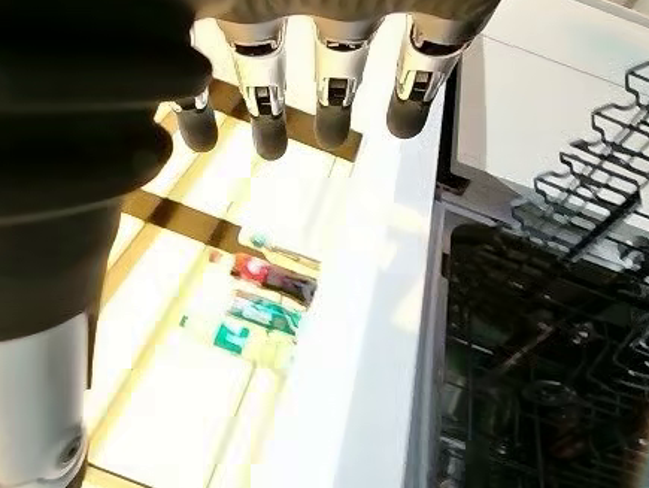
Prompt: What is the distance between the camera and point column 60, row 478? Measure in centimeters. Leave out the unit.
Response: 7.4

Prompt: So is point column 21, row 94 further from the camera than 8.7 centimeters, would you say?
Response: no

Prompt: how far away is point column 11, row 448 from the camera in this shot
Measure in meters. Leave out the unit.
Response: 0.066

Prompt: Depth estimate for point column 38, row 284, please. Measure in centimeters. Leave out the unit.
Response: 5.8

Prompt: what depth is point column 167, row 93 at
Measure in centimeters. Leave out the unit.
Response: 6.1

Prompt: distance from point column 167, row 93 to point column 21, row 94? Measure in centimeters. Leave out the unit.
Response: 1.8

